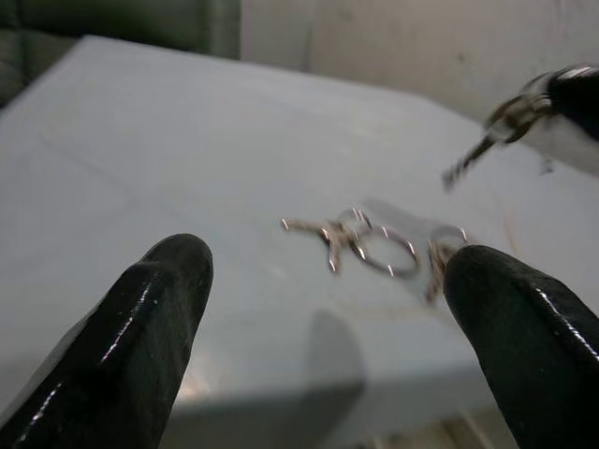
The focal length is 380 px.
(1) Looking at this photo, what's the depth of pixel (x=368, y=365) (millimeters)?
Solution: Roughly 152 millimeters from the viewpoint.
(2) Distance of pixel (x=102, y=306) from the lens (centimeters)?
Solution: Roughly 7 centimeters from the viewpoint.
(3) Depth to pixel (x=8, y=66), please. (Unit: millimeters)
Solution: Looks like 1071 millimeters.
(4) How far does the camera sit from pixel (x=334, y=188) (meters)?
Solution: I'd estimate 0.30 meters.
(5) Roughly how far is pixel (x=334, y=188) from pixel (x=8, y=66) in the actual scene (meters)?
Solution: 1.24 meters or so.
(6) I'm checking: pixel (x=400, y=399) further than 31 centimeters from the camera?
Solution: no
